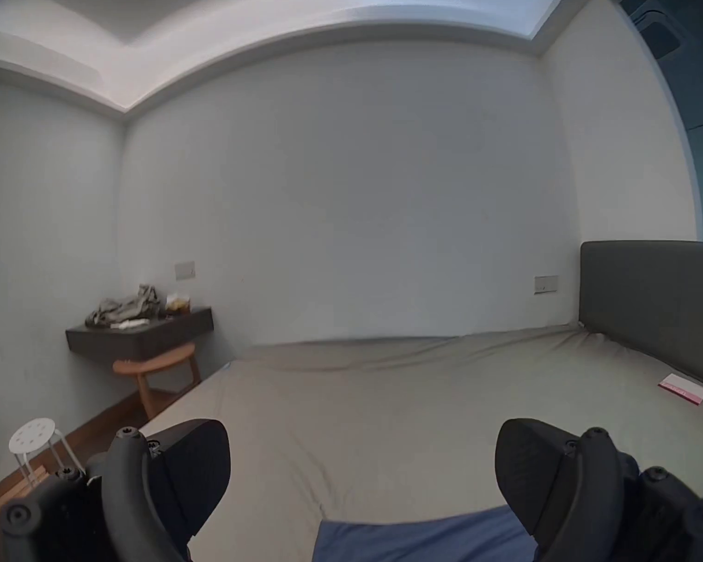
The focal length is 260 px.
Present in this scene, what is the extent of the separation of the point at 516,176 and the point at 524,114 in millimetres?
452

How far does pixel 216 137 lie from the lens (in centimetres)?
137.6

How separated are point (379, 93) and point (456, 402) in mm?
1557

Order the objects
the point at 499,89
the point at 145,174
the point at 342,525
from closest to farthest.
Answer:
the point at 342,525, the point at 499,89, the point at 145,174

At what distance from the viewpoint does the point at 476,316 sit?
1.307 m

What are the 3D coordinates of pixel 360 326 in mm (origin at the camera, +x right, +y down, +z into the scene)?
(46, 244, 1385)

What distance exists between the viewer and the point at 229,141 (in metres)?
1.371

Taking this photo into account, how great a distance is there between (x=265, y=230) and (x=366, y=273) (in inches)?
23.81

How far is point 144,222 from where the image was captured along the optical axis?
1487 mm

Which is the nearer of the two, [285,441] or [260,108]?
[285,441]

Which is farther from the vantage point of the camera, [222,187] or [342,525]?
[222,187]

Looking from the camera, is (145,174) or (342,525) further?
(145,174)

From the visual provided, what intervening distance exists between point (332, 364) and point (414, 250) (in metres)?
0.692

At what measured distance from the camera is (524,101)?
1148mm

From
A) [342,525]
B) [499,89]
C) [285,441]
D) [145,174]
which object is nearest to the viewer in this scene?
[342,525]

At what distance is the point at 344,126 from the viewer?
129.5 cm

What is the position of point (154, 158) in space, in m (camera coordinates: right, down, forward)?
(-1.427, -0.912, 1.433)

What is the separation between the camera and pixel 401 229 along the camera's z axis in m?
1.317

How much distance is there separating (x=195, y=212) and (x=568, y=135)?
239.2 centimetres

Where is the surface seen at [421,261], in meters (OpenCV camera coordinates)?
(0.360, -0.105, 1.319)

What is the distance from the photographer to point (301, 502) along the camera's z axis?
39.3 centimetres

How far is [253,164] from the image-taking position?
1.370m

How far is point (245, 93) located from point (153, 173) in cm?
85.3
